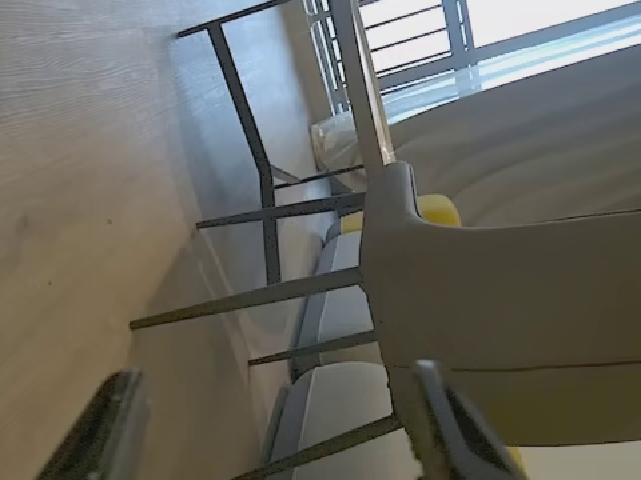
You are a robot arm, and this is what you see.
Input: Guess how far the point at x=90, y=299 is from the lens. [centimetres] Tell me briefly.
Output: It's about 100.3 centimetres away.
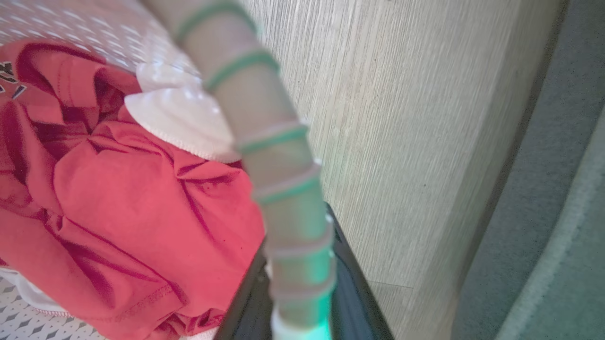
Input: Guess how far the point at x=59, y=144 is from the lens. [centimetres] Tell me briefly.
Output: It's about 14.7 centimetres away.
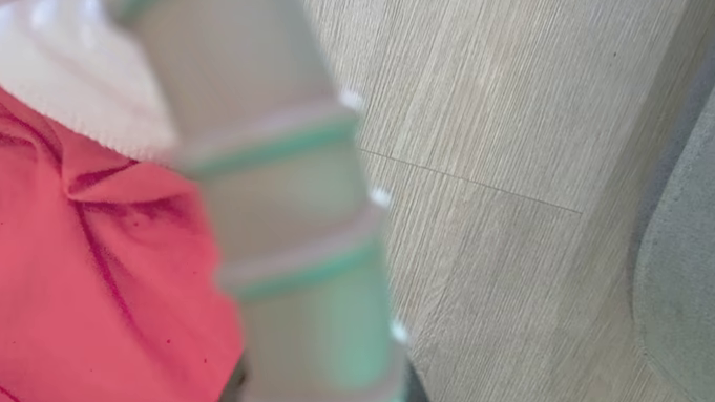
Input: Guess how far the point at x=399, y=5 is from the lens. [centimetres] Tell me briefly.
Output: It's about 35.7 centimetres away.
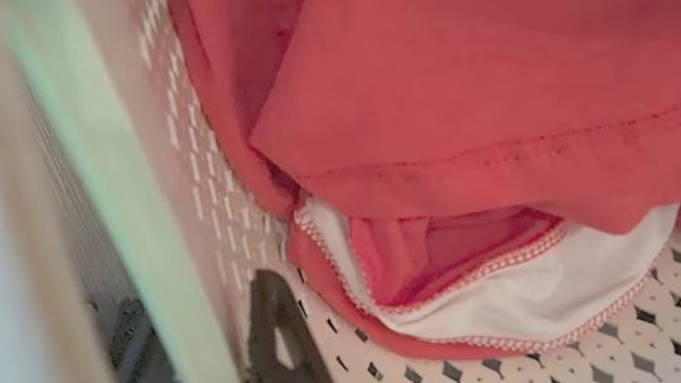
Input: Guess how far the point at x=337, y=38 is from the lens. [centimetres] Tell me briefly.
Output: It's about 11.7 centimetres away.
